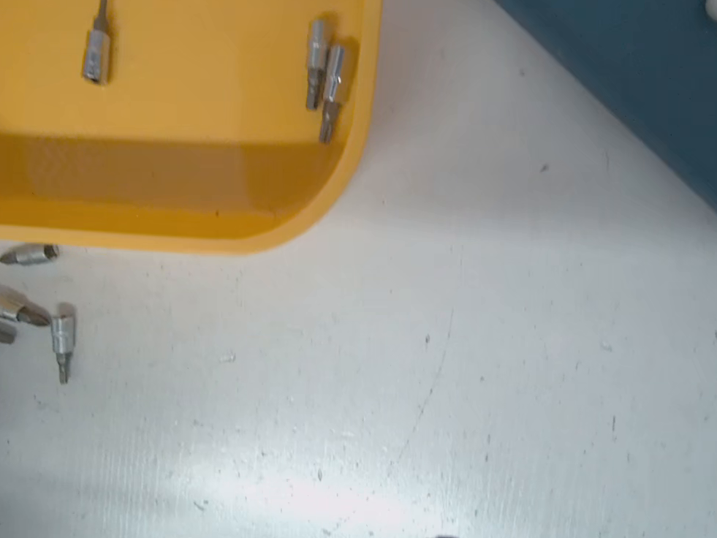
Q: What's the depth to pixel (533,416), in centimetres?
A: 23.8 centimetres.
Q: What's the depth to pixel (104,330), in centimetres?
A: 23.4 centimetres.
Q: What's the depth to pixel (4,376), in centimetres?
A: 23.3 centimetres.
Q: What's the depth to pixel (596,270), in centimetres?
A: 23.6 centimetres.
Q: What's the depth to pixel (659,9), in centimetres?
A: 22.9 centimetres.
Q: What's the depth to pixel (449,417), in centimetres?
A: 23.8 centimetres.
